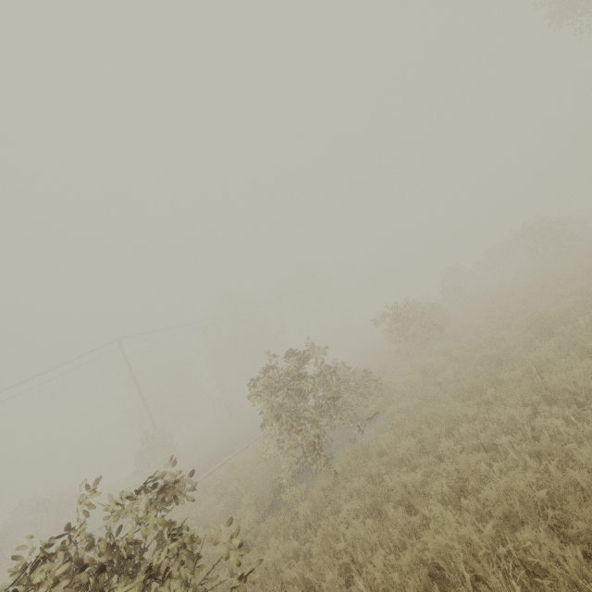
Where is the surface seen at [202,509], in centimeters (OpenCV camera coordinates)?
(-312, 709, 984)

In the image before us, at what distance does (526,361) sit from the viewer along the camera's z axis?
7859 millimetres

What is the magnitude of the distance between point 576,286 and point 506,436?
9.36 m

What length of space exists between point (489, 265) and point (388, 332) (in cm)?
2166

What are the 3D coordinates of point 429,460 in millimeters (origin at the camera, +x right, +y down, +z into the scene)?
(2695, 3311, 5969)

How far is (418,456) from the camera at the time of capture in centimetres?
643

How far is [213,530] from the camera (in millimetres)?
3906

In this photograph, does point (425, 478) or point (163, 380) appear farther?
point (163, 380)

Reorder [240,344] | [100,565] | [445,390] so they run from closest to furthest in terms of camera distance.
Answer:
[100,565]
[445,390]
[240,344]

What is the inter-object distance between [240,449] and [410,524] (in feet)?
44.4

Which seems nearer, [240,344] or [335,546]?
[335,546]

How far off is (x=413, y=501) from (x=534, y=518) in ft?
6.12

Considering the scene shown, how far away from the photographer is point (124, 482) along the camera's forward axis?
29656mm

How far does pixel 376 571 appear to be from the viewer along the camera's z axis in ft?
12.4

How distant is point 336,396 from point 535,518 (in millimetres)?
6659

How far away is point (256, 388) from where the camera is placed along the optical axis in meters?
9.18

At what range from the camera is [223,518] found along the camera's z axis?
804 cm

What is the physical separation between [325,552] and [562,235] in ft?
88.5

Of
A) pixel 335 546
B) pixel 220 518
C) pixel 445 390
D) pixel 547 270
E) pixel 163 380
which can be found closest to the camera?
pixel 335 546

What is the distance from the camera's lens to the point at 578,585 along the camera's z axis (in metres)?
2.86

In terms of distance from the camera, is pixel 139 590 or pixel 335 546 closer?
pixel 139 590

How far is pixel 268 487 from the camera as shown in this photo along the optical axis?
8.74 meters

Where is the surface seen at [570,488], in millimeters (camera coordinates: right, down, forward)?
(3308, 2326, 3570)
